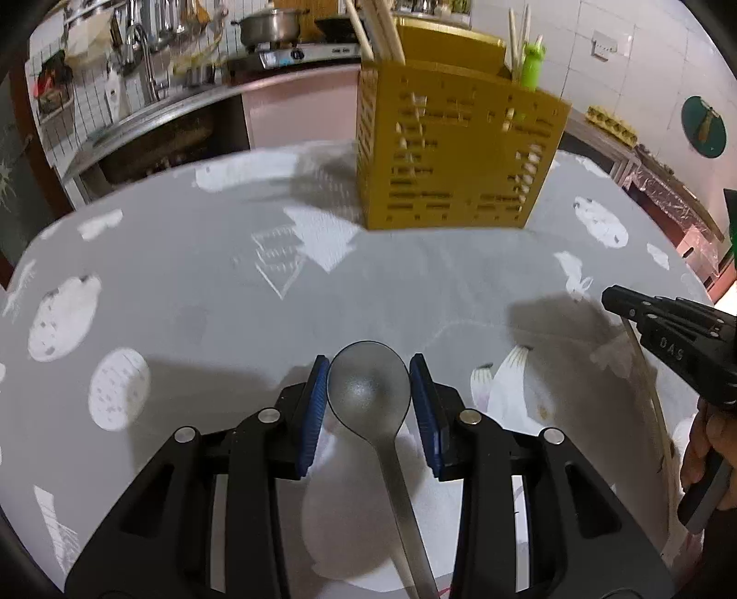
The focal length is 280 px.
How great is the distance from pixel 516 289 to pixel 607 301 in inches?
3.34

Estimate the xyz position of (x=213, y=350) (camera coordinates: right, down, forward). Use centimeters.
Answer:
(-9.1, 3.3, 14.7)

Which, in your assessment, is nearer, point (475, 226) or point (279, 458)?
point (279, 458)

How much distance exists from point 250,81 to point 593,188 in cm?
96.4

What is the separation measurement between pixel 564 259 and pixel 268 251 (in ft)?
0.824

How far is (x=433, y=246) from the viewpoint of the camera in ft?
0.691

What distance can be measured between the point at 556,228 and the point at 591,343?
132 millimetres

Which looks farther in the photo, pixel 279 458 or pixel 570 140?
pixel 570 140

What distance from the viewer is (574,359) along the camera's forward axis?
155 mm

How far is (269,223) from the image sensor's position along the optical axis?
21.3 centimetres

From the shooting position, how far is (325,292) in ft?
0.582

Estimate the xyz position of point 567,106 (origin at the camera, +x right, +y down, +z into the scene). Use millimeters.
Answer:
(150, -141, 139)

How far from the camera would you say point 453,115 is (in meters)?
0.149

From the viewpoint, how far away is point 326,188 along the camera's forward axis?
248 millimetres

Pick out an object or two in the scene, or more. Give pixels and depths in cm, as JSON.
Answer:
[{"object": "yellow slotted utensil holder", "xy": [456, 161], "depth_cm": 17.8}, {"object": "grey metal spoon", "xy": [369, 392], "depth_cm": 11.1}, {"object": "worktop", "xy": [194, 286], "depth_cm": 17.2}]

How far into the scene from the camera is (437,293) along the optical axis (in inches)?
7.18

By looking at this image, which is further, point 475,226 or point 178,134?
point 178,134

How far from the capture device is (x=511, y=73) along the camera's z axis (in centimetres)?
17.4
